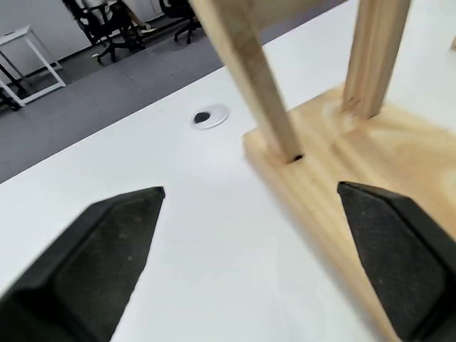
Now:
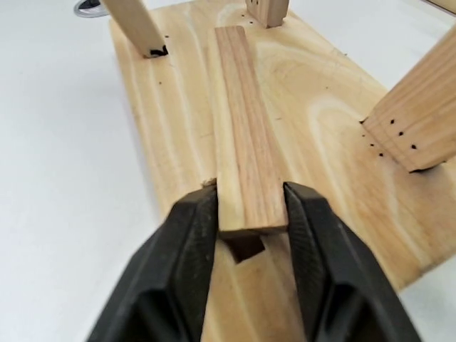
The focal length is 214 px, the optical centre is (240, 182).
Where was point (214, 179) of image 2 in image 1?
hidden
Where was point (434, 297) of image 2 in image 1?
out of view
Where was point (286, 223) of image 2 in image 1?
out of view
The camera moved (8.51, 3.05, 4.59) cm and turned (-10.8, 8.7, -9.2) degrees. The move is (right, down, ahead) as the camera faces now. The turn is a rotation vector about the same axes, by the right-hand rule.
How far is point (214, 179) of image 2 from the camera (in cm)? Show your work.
Match in image 1: hidden, so can't triangulate
Depth by eye ≈ 11.1 cm
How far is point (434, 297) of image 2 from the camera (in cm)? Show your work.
Match in image 1: out of view, so can't triangulate
Depth by eye ≈ 9.0 cm
